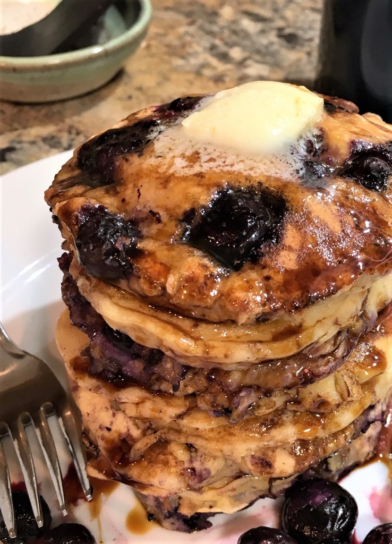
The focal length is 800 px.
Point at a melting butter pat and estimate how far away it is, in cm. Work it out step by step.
Location: (256, 117)
Opposite edges: (183, 128), (322, 106)
Span in pixels = √((322 − 183)² + (128 − 106)²) = 141 px
Physical span ≈ 3.2 cm
Distance from the camera = focal length × physical span ÷ span in pixels = 800 × 3.2 ÷ 141 = 18.2 cm
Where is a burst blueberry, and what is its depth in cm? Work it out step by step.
Location: (236, 224)
Opposite edges: (186, 241), (284, 208)
Span in pixels = √((284 − 186)² + (241 − 208)²) = 103 px
Physical span ≈ 2.2 cm
Distance from the camera = focal length × physical span ÷ span in pixels = 800 × 2.2 ÷ 103 = 17.1 cm
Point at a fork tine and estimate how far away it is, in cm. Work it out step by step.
Location: (26, 464)
Opposite edges: (18, 417), (40, 526)
Span in pixels = √((40 − 18)² + (526 − 417)²) = 111 px
Physical span ≈ 2.9 cm
Distance from the camera = focal length × physical span ÷ span in pixels = 800 × 2.9 ÷ 111 = 20.9 cm
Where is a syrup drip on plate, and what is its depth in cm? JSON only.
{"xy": [139, 520], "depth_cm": 20.5}
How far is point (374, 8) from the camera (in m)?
0.270
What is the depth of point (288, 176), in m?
0.176
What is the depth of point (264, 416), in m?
0.193
